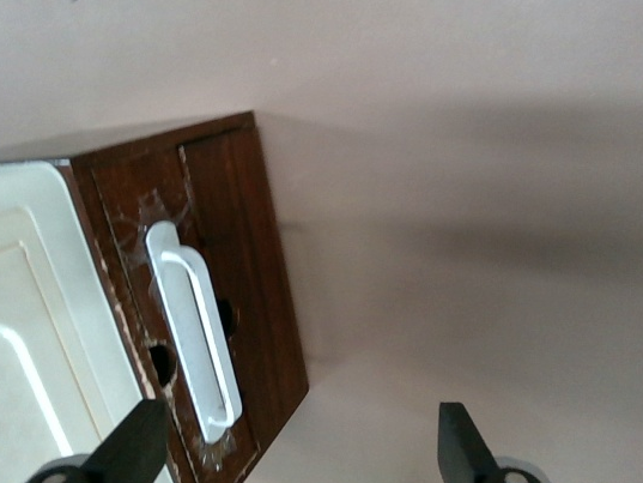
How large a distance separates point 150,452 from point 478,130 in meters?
0.337

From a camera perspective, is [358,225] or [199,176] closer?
[199,176]

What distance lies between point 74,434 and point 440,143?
13.95 inches

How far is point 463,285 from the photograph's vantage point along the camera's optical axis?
1.443 feet

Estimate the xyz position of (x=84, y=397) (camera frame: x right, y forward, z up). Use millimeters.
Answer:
(-164, 326, -108)

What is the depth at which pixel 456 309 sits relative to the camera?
0.454 metres

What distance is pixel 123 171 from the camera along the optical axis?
0.337 metres

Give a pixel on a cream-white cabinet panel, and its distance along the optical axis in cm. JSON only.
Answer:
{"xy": [6, 338], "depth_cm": 28.1}

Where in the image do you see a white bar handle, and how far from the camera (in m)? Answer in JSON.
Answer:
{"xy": [194, 325], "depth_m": 0.393}

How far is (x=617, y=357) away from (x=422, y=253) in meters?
0.193

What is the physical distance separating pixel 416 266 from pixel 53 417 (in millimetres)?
320

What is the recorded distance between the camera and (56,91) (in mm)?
581

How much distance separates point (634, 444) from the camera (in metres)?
0.427

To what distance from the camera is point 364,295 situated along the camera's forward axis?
0.497m

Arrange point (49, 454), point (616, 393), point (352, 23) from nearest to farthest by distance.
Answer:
point (49, 454), point (352, 23), point (616, 393)

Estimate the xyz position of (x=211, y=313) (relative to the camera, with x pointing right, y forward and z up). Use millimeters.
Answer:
(-88, 375, -58)

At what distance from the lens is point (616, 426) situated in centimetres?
42.8

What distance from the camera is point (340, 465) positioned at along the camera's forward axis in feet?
2.067
